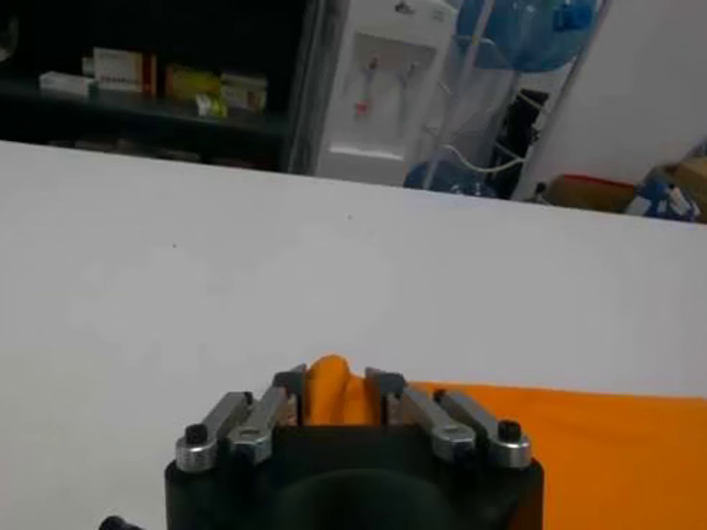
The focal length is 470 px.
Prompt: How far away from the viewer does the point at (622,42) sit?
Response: 1.81 m

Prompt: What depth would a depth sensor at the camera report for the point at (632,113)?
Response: 2.01 m

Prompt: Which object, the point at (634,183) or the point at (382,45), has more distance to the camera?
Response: the point at (634,183)

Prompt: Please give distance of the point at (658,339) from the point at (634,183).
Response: 2.25 m

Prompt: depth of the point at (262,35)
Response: 1.51 m

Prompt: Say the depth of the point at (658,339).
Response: 0.31 m

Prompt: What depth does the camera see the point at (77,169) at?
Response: 0.31 m

